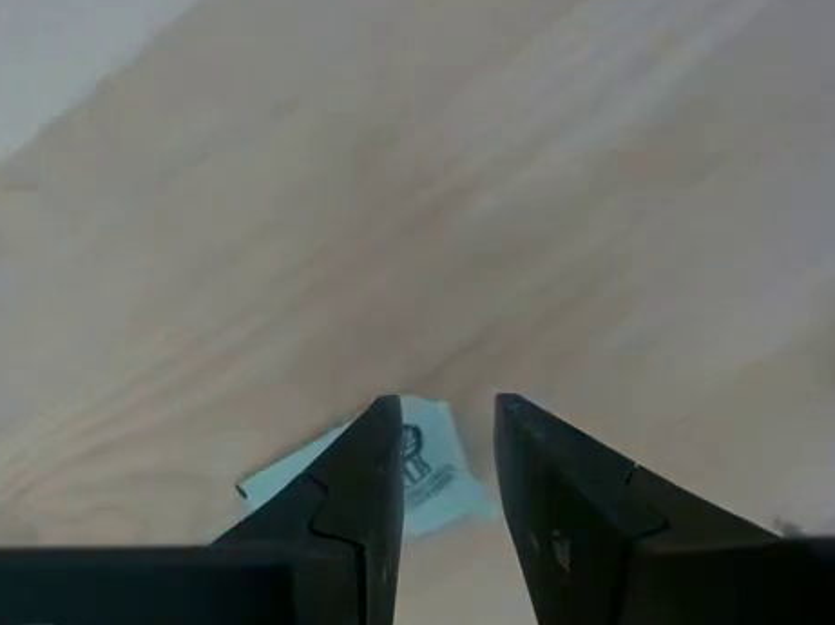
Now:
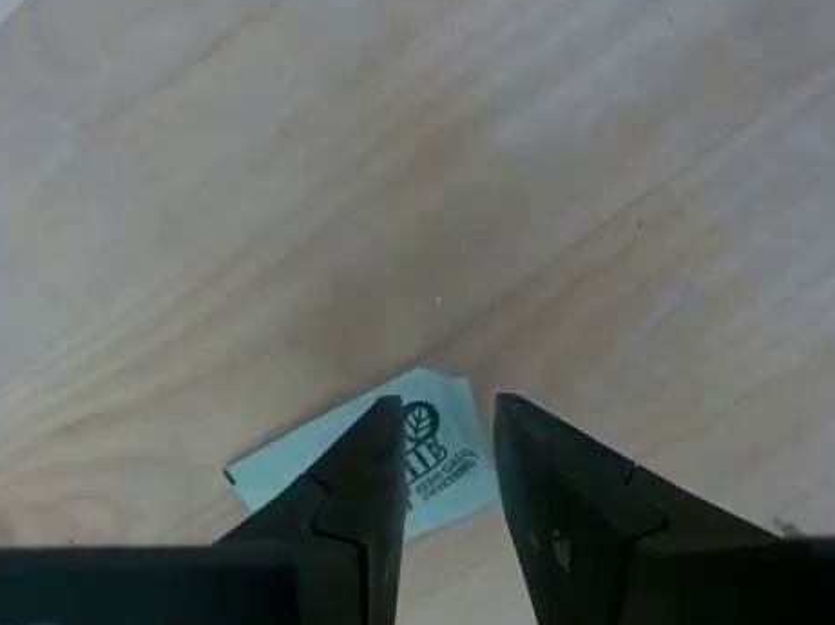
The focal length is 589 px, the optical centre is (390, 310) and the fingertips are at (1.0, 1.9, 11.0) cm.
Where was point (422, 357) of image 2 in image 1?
[410, 386]
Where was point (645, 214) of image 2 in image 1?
[610, 256]
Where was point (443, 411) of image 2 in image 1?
[427, 432]
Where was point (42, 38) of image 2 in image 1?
[102, 123]
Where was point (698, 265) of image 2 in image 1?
[653, 298]
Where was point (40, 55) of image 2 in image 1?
[99, 135]
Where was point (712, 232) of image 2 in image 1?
[667, 269]
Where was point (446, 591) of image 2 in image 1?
[433, 593]
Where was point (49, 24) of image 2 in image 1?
[111, 111]
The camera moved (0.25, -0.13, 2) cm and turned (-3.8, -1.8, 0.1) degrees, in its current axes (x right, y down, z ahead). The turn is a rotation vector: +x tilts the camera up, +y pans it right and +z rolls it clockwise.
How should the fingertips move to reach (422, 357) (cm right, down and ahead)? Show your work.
Same point in image 1: (410, 386)
Lens distortion: small, but there's too little parallax to triangulate reliably
Estimated depth ≈ 11.3 cm
Right of the camera = (x - centre x) * depth / focal length = (422 - 390) * 11.3 / 589 = 0.6 cm
Down from the camera = (y - centre y) * depth / focal length = (357 - 310) * 11.3 / 589 = 0.9 cm
From the fingertips = (right, down, depth) - fingertips = (0.6, 0.9, 11.3) - (1.0, 1.9, 11.0) = (-0.4, -1.0, 0.3) cm
If I closed now, would that point be between the fingertips? maybe
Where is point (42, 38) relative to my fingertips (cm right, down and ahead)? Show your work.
Same point in image 1: (102, 123)
Lens distortion: small
Without the rotation = (102, 123) rotated by (3.8, 1.8, -0.1) degrees = (118, 83)
Disparity in x = 118 - 42 = 76 px
Pixels from centre = 118 - 390 = -272 px
Depth = (focal length * move right - pixels from centre * move ahead) / disparity = (589 * 0.25 - (-272) * 2) / 76 = (147.25 - (-544)) / 76 = 691.25 / 76 = 9.1 cm
Right of the camera = (x - centre x) * depth / focal length = (42 - 390) * 9.1 / 589 = -5.4 cm
Down from the camera = (y - centre y) * depth / focal length = (38 - 310) * 9.1 / 589 = -4.2 cm
From the fingertips = (right, down, depth) - fingertips = (-5.4, -4.2, 9.1) - (1.0, 1.9, 11.0) = (-6.4, -6.1, -1.9) cm
If I closed now, would that point be between the fingertips? no
